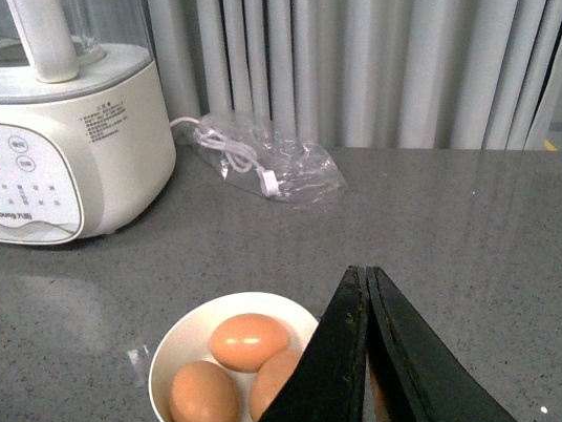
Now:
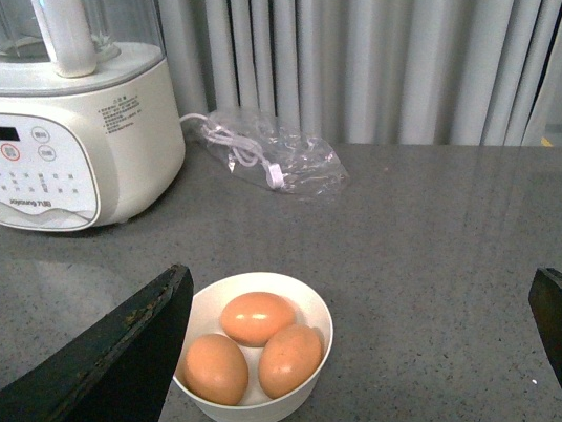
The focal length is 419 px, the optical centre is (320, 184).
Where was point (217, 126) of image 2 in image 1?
[210, 130]
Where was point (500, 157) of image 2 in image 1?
[503, 163]
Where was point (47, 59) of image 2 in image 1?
[26, 63]
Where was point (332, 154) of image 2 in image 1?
[329, 161]
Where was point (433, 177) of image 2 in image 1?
[434, 184]
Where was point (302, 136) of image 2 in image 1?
[298, 142]
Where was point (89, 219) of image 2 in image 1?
[73, 232]
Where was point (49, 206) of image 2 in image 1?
[30, 218]
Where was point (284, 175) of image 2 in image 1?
[279, 183]
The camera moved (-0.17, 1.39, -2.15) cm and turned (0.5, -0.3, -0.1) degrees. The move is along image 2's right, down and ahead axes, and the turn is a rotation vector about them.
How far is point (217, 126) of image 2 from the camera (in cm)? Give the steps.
Match in image 1: (210, 130)
Lens distortion: small
Corrected for the turn = (210, 130) rotated by (-0.5, 0.3, 0.1) degrees = (213, 134)
Shift in y = 134 - 126 = 8 px, too small to triangulate
Estimated depth ≈ 64.4 cm
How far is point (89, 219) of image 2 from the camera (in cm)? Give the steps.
Match in image 1: (73, 232)
Lens distortion: small
Corrected for the turn = (73, 232) rotated by (-0.5, 0.3, 0.1) degrees = (76, 235)
Shift in y = 235 - 219 = 16 px
Pixels from centre = 235 - 184 = 51 px
Depth = (focal length * move down - pixels from centre * move ahead) / shift = (419 * 1.39 - 51 * (-2.15)) / 16 = (582.41 - (-109.65)) / 16 = 692.06 / 16 = 43.3 cm
